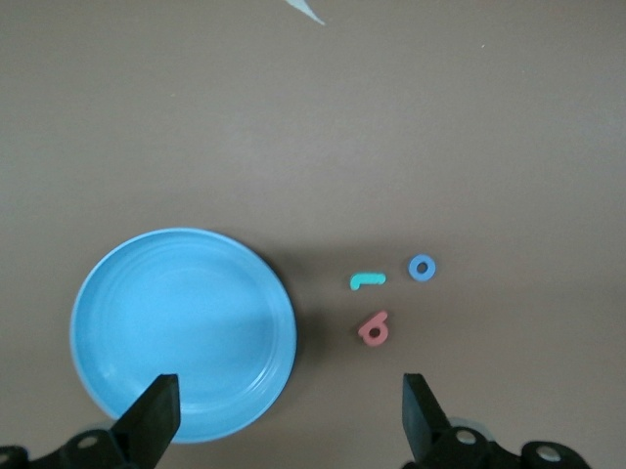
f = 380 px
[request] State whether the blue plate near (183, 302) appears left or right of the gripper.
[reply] left
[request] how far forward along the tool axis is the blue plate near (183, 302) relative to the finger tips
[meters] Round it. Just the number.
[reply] 0.19
